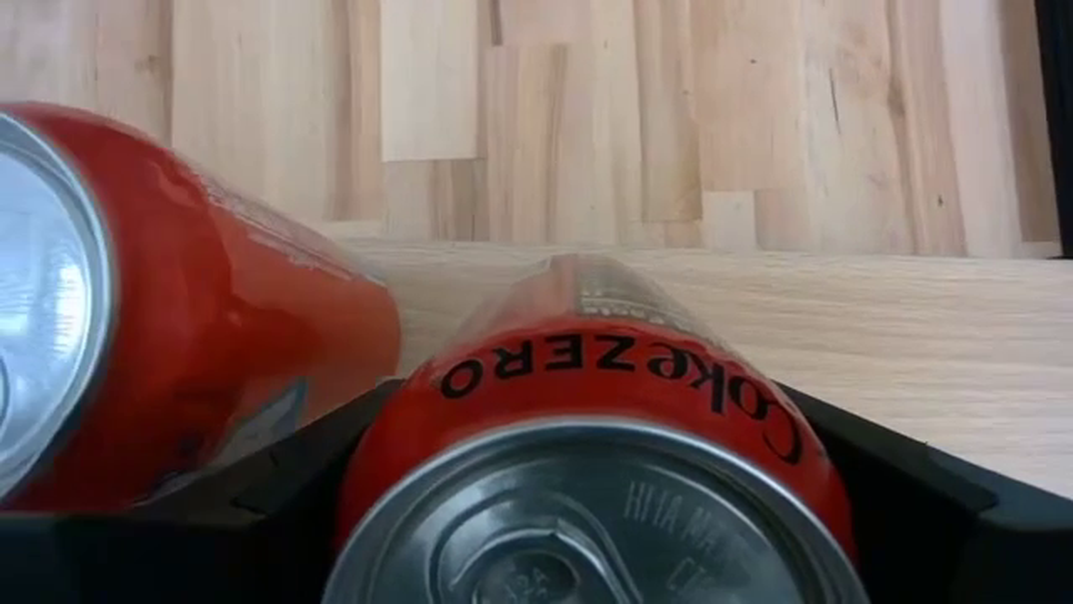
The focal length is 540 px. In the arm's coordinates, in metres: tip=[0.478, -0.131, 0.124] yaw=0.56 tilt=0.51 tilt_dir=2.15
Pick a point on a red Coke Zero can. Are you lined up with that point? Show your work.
Red Coke Zero can: at (597, 438)
Spot straight below the gripper: (584, 398)
Error right in the image ≈ -0.003 m
Error up in the image ≈ -0.003 m
Image right, in the arm's axes = (cos(yaw), sin(yaw)) = (cos(0.56), sin(0.56)) = (0.847, 0.531)
Image up, in the arm's axes = (-sin(yaw), cos(yaw)) = (-0.531, 0.847)
Move = error right * image right + error up * image up = -0.003 * (0.847, 0.531) + (-0.003) * (-0.531, 0.847) = (-0.001, -0.004) m
Target = tip + move = (0.478, -0.131) + (-0.001, -0.004) = (0.477, -0.135) m
Distance to move = sqrt((-0.001)^2 + (-0.004)^2) = 0.004 m
Lined up (within 0.02 m)? 0.004 < 0.02, so yes
